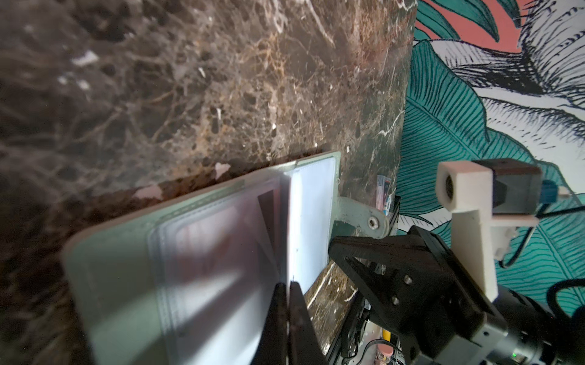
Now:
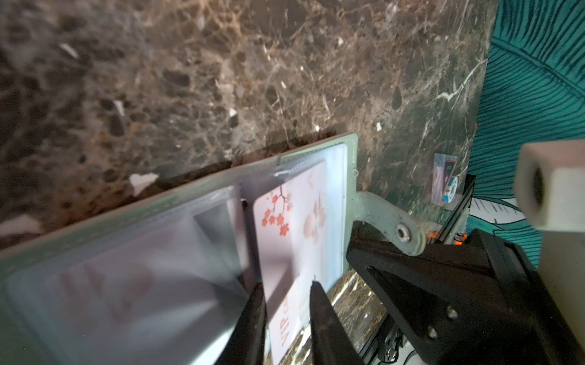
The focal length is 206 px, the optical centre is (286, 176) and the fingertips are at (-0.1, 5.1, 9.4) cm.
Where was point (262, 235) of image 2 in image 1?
[291, 217]
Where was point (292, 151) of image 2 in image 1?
[303, 159]
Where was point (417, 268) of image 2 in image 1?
[382, 251]
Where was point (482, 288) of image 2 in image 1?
[424, 258]
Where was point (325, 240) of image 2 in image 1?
[318, 232]
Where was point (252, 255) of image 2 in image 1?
[283, 234]
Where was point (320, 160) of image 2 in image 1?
[319, 167]
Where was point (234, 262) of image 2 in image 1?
[272, 240]
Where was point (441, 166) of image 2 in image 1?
[381, 185]
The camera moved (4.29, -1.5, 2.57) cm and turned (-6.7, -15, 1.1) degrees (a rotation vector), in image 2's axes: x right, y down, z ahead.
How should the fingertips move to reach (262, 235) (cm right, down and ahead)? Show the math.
Match in image 1: (291, 217)
Lens distortion: small
Corrected for the turn = (291, 217) rotated by (6.7, 15, -1.1) degrees = (347, 193)
Shift in x = 347 - 262 = 85 px
Pixels from centre = 347 - 286 = 61 px
Depth = (focal length * move right - pixels from centre * move ahead) / shift = (206 * 4.29 - 61 * 2.57) / 85 = (883.74 - 156.77) / 85 = 726.97 / 85 = 8.6 cm
Right of the camera = (x - centre x) * depth / focal length = (262 - 286) * 8.6 / 206 = -1.0 cm
Down from the camera = (y - centre y) * depth / focal length = (235 - 176) * 8.6 / 206 = 2.5 cm
Offset = (right, down, depth) - fingertips = (-1.0, 2.5, 8.6) - (-0.1, 5.1, 9.4) = (-0.9, -2.6, -0.8) cm
Between the fingers? no
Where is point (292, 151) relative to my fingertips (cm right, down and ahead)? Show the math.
Match in image 1: (303, 159)
Lens distortion: small
Corrected for the turn = (303, 159) rotated by (6.7, 15, -1.1) degrees = (360, 132)
Shift in x = 360 - 292 = 68 px
Pixels from centre = 360 - 286 = 74 px
Depth = (focal length * move right - pixels from centre * move ahead) / shift = (206 * 4.29 - 74 * 2.57) / 68 = (883.74 - 190.18) / 68 = 693.56 / 68 = 10.2 cm
Right of the camera = (x - centre x) * depth / focal length = (292 - 286) * 10.2 / 206 = 0.3 cm
Down from the camera = (y - centre y) * depth / focal length = (151 - 176) * 10.2 / 206 = -1.2 cm
Offset = (right, down, depth) - fingertips = (0.3, -1.2, 10.2) - (-0.1, 5.1, 9.4) = (0.4, -6.3, 0.8) cm
Between the fingers? no
